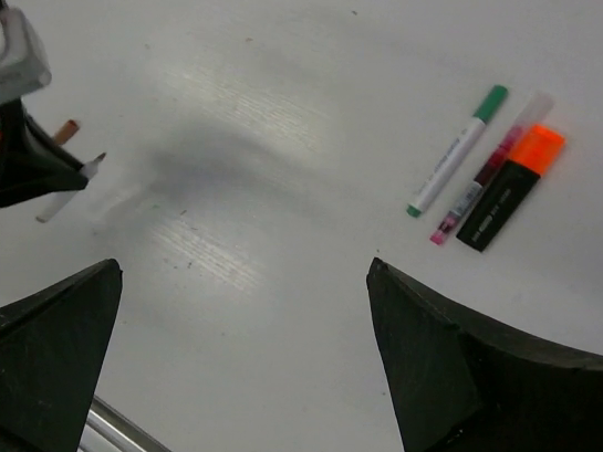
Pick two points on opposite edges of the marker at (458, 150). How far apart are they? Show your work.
Real span ≈ 12.5 cm
Edge pixels: (411, 216), (504, 86)
Apparent span = sqrt((504 - 411)^2 + (216 - 86)^2) = 160 px
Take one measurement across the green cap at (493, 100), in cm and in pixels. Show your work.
Real span ≈ 3.1 cm
Edge pixels: (480, 119), (504, 86)
Apparent span = sqrt((504 - 480)^2 + (119 - 86)^2) = 41 px
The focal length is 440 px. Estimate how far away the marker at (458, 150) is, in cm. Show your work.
Depth = focal length * real span / apparent span = 440 * 12.5 / 160 = 34.4 cm
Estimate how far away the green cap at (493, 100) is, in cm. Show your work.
Depth = focal length * real span / apparent span = 440 * 3.1 / 41 = 33.3 cm
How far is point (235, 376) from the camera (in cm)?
41.7
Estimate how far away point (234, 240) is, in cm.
41.6
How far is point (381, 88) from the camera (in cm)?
37.5
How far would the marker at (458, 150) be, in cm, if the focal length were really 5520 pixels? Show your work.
Depth = focal length * real span / apparent span = 5520 * 12.5 / 160 = 431.2 cm
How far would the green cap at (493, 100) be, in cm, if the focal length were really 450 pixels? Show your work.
Depth = focal length * real span / apparent span = 450 * 3.1 / 41 = 34.0 cm
